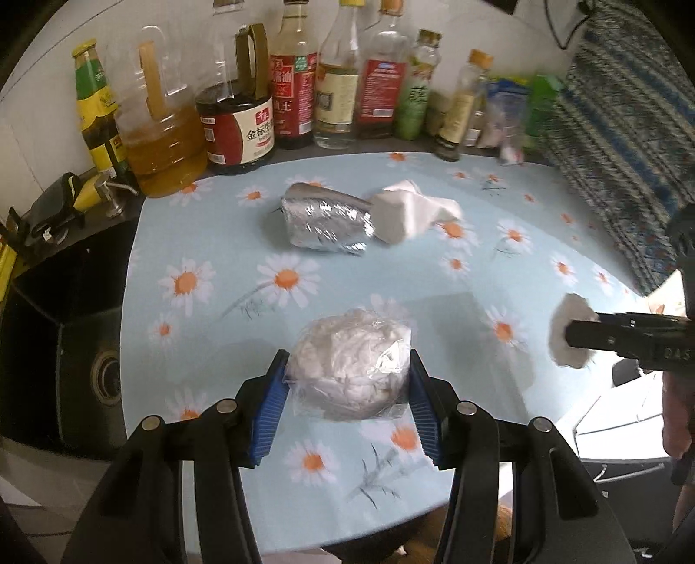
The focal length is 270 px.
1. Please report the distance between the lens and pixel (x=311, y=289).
245 millimetres
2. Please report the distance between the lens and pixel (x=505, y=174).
402 millimetres
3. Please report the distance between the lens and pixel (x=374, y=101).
324 millimetres
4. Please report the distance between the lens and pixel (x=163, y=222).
267 millimetres
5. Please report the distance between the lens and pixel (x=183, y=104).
222 millimetres
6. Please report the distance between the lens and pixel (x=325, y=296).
243 millimetres
